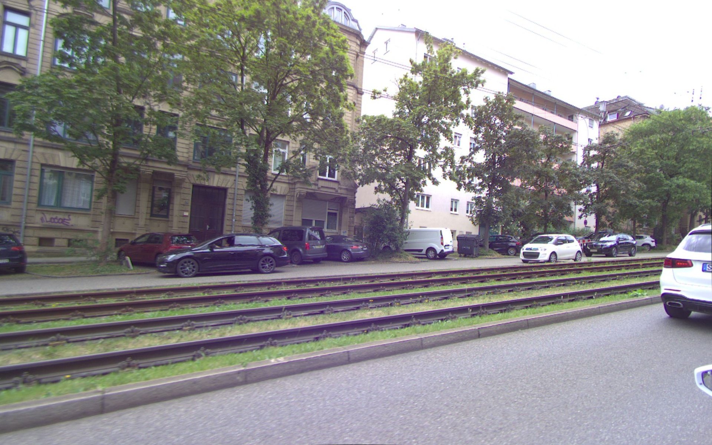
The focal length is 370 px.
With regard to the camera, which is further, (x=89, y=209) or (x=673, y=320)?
(x=89, y=209)

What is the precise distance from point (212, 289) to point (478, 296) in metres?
5.95

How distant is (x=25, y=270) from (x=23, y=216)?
227 inches

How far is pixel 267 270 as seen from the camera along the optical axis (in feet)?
42.7

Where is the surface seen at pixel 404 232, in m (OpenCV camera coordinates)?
(2.58, 0.40, 20.59)

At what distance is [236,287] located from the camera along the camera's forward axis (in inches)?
340

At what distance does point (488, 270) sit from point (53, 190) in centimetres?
2063

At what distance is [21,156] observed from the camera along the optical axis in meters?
17.1

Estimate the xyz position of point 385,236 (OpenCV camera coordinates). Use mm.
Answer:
(1501, 602, 20266)

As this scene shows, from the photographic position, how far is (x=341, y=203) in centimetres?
2541

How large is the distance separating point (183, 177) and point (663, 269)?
2098 cm

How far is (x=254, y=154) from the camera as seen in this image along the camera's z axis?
15.6 metres

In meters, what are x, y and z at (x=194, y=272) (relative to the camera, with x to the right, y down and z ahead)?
(-5.43, 1.51, 12.07)

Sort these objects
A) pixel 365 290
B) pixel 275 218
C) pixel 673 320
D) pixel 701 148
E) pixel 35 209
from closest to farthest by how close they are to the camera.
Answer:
pixel 673 320, pixel 365 290, pixel 35 209, pixel 275 218, pixel 701 148

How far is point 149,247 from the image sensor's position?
49.4 ft

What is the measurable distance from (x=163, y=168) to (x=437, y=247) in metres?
15.7

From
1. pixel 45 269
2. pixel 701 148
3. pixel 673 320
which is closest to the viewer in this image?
pixel 673 320

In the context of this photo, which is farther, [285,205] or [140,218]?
[285,205]

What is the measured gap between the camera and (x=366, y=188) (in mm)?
33549

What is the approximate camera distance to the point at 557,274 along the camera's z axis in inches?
475

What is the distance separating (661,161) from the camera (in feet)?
115

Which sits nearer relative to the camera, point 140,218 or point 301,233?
point 301,233

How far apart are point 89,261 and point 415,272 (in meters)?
14.2
